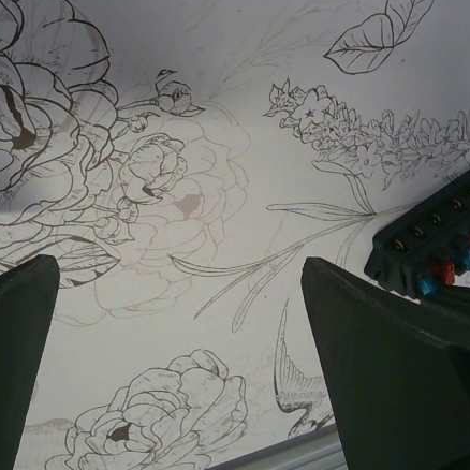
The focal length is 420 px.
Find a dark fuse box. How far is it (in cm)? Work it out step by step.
Pixel: (454, 229)
Edges: (422, 202), (469, 270)
Span in the image = √((469 − 422)² + (270 − 202)²) = 83 px
Actual span ≈ 5.0 cm
Depth = focal length × actual span / span in the image = 420 × 5.0 / 83 = 25.3 cm
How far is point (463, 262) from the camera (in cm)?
25.6
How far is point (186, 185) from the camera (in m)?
0.19
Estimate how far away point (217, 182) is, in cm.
19.6
